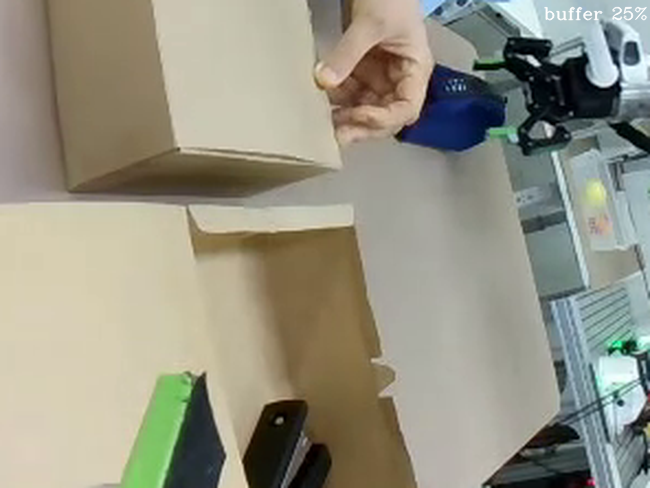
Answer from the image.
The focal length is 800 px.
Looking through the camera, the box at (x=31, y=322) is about 28.5 centimetres away.
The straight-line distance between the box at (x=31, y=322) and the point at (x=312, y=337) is 31.2 centimetres.
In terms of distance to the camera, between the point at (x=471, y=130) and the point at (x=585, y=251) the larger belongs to the point at (x=585, y=251).
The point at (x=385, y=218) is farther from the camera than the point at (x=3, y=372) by 53.8 centimetres.
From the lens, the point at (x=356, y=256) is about 55.4 centimetres away.
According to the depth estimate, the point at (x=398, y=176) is 85.7 centimetres from the camera.
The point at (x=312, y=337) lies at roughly 57.8 centimetres from the camera.
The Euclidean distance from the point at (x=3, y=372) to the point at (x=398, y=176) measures 63.3 centimetres.
